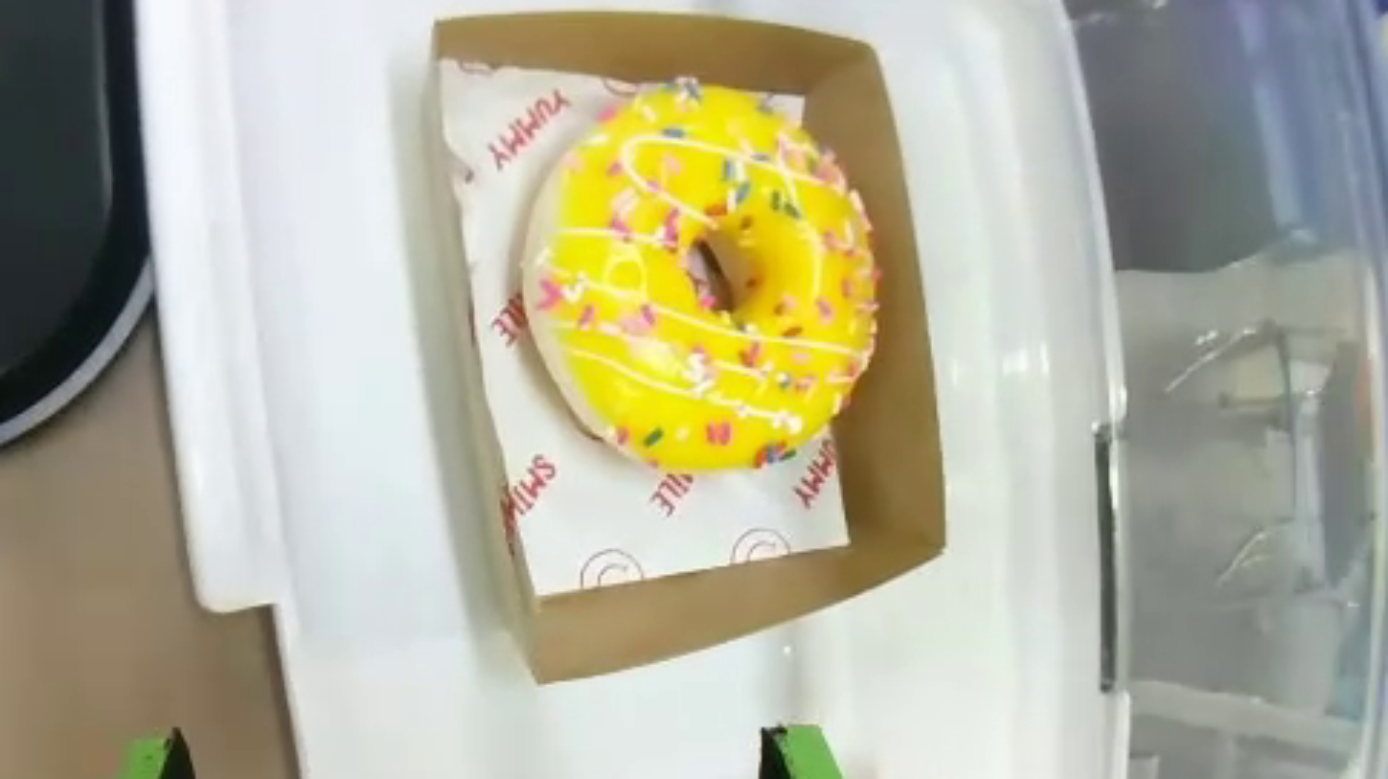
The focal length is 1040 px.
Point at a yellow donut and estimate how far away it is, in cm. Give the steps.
Position in the image: (688, 383)
Opposite edges: (571, 153), (833, 415)
Apparent span = sqrt((833 - 571)^2 + (415 - 153)^2) = 371 px
Actual span: about 8.9 cm
Depth = focal length * actual span / apparent span = 1040 * 8.9 / 371 = 24.9 cm
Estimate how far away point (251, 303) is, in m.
0.202
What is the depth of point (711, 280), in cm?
23.6
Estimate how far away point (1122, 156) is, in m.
0.322
